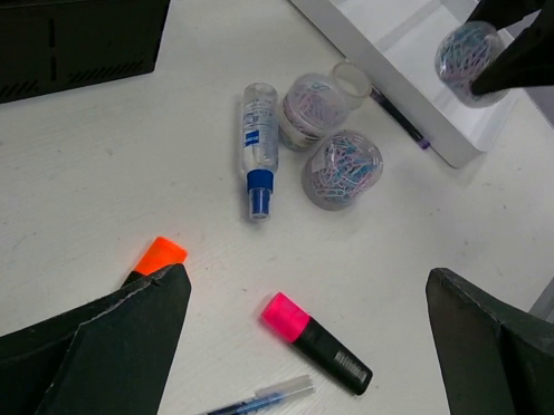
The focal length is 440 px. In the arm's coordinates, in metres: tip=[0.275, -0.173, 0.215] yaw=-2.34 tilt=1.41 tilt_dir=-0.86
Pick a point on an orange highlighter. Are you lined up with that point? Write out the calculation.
Orange highlighter: pixel (160, 254)
Spot straight below the gripper: (183, 372)
Error right in the image: about -0.032 m
Error up in the image: about 0.075 m
Image right, in the arm's axes = (cos(yaw), sin(yaw)) = (cos(-2.34), sin(-2.34)) = (-0.696, -0.718)
Image up, in the arm's axes = (-sin(yaw), cos(yaw)) = (0.718, -0.696)
Move = error right * image right + error up * image up = -0.032 * (-0.696, -0.718) + 0.075 * (0.718, -0.696) = (0.076, -0.029) m
Goal = tip + move = (0.275, -0.173) + (0.076, -0.029) = (0.351, -0.202) m
Distance to move = sqrt(0.076^2 + (-0.029)^2) = 0.081 m
Lined up (within 0.02 m)? 0.081 >= 0.02, so no
